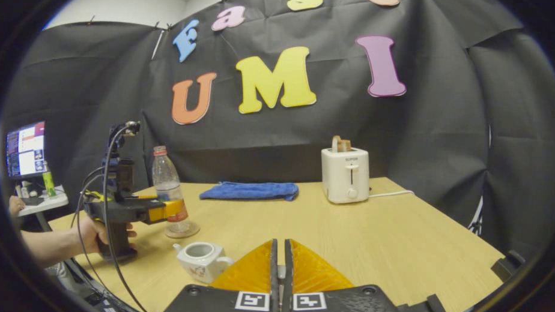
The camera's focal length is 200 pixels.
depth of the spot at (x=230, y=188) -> Roughly 72.5 centimetres.
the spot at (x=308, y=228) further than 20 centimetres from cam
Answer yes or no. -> Yes.
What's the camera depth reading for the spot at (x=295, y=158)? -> Roughly 77.0 centimetres.
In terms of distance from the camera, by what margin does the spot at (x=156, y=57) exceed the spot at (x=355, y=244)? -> Roughly 80.1 centimetres.
